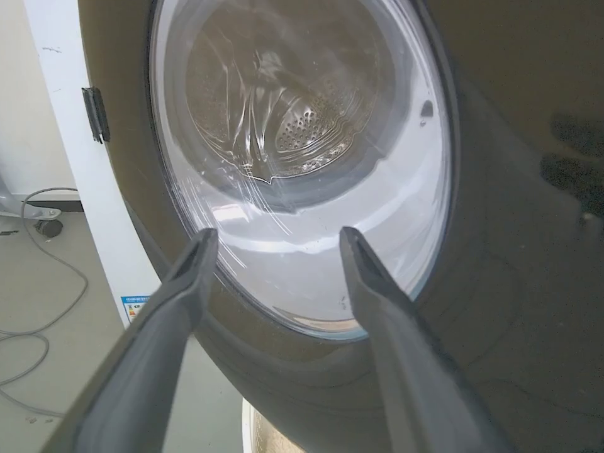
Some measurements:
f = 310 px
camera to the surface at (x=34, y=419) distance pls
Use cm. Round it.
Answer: 48 cm
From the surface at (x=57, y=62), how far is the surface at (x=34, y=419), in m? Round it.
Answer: 0.57 m
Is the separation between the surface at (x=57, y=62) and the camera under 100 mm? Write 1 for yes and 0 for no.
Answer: 0
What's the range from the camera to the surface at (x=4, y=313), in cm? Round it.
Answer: 64 cm
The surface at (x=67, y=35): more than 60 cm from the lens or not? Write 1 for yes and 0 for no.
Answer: 0
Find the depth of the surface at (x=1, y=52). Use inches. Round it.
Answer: 27 in
